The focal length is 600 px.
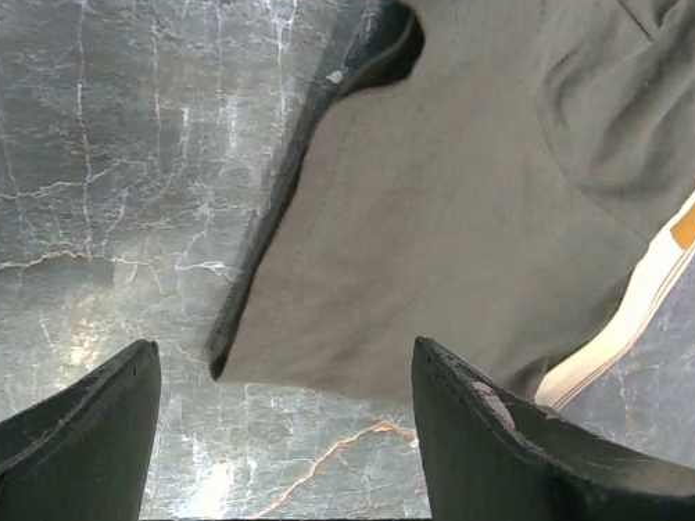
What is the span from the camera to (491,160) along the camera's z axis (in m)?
0.217

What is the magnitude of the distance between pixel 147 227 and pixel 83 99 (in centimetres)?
3.7

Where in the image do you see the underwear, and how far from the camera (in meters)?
(443, 221), 0.217 meters

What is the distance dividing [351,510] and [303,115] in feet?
0.567

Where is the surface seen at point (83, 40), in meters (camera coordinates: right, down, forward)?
(-0.061, -0.051, 0.134)

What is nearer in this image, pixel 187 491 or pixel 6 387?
pixel 6 387

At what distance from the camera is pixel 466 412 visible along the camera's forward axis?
0.339 ft

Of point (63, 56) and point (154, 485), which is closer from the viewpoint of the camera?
point (63, 56)

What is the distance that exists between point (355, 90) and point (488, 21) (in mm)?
51

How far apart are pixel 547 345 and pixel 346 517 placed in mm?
119

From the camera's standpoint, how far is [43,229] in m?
0.145

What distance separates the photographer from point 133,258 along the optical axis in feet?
0.527

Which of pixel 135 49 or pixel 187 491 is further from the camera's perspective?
pixel 187 491

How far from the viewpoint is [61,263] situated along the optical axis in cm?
15.0

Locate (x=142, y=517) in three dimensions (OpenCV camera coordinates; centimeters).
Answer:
(-7.1, 8.9, 19.8)

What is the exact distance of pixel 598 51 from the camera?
224mm

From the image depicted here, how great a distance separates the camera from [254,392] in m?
0.202

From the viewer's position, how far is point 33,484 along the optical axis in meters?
0.072
